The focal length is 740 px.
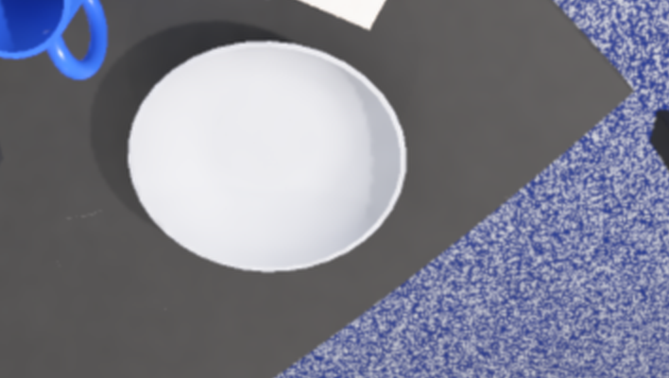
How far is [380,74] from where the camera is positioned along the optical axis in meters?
0.472

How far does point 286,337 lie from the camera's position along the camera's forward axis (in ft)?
2.020

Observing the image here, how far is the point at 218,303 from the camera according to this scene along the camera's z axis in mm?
589

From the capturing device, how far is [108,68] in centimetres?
45.9

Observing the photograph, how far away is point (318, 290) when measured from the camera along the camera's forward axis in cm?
58.4

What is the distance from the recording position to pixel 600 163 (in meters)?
1.432

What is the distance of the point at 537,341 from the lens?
5.719 ft

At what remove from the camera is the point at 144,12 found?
0.437 m
